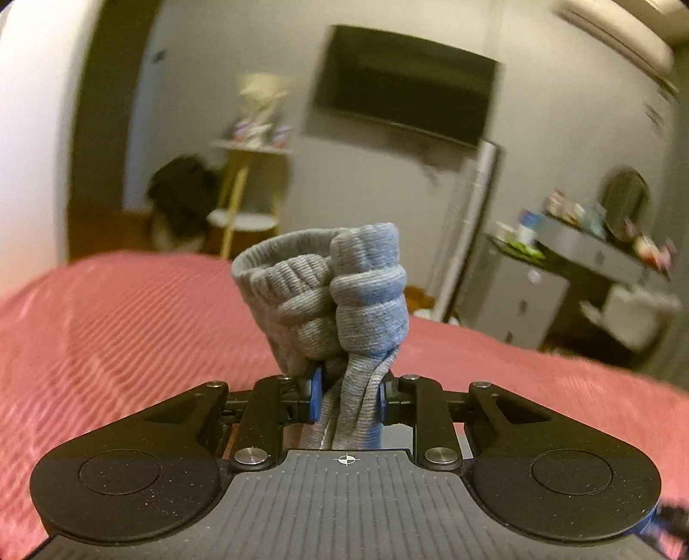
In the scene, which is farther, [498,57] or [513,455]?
[498,57]

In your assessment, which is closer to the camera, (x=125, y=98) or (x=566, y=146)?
(x=566, y=146)

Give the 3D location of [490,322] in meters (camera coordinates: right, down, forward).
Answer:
(0.677, 0.174, 1.416)

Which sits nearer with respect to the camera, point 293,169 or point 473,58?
point 473,58

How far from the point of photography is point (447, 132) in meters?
1.489

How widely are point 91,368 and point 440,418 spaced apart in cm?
40.6

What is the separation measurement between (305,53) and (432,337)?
175.9cm

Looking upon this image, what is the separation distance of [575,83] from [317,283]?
204.4cm

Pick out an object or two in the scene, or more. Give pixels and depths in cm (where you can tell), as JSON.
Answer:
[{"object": "grey pants", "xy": [339, 297]}, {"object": "air conditioner", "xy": [620, 34]}, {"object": "bedspread", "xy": [120, 336], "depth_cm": 36.4}]

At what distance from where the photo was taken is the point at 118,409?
10.44 inches

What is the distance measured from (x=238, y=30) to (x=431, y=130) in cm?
139.5

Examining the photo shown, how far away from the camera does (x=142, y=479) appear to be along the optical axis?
4.7 centimetres

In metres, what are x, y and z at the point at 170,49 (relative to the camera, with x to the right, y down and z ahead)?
(-1.278, -1.710, 1.596)

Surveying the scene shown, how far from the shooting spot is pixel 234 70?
161.1 centimetres

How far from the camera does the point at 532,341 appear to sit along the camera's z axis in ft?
4.612

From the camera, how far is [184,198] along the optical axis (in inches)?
61.68

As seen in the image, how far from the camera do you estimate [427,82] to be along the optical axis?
4.619 ft

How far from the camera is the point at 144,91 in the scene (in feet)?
5.733
